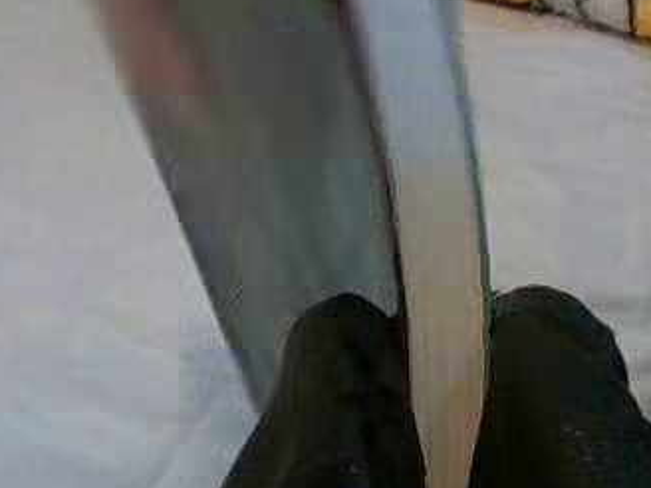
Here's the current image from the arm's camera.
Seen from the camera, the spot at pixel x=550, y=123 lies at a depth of 0.523 m.
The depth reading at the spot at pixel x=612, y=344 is 0.073 m.
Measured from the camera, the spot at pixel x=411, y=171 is 0.065 m away.
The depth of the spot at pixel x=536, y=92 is 0.560 m.
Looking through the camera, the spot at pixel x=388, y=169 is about 0.065 m away.
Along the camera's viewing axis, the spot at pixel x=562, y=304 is 0.073 m out.
